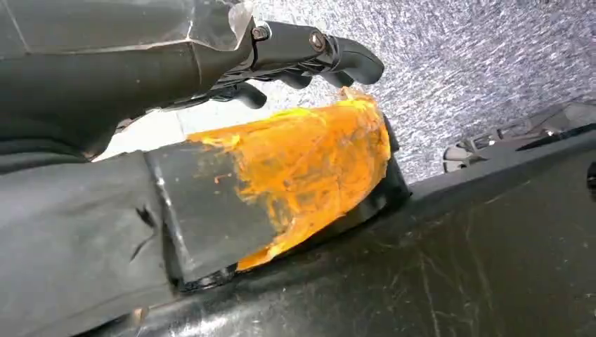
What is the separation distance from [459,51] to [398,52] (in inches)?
4.82

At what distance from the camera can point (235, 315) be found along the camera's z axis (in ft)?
0.253

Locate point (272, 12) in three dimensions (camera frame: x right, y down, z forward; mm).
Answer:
(-86, -438, 834)

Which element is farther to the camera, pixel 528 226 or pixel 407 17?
pixel 407 17

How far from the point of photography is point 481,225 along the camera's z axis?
0.299 feet

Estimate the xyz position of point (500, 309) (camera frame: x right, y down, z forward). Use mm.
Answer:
(58, 41, 87)

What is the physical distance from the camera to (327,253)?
0.267 feet

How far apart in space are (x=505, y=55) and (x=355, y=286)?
1.977 ft

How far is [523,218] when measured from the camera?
0.316ft

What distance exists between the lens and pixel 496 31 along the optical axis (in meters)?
0.522

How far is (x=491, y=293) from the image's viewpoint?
0.088 metres

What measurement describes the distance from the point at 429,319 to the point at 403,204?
33mm

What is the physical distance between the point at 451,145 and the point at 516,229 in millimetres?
559

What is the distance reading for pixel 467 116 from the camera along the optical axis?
58.0 centimetres

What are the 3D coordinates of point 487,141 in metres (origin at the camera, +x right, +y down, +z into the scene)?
(0.335, -0.052, 0.544)

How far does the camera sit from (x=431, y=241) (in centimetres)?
8.6

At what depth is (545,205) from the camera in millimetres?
100

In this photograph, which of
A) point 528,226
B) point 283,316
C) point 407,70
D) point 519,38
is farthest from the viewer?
point 407,70

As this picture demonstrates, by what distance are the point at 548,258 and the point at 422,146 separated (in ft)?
1.928

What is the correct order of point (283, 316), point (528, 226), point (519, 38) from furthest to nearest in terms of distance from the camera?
point (519, 38), point (528, 226), point (283, 316)

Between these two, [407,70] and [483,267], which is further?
[407,70]

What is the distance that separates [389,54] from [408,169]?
25.8cm
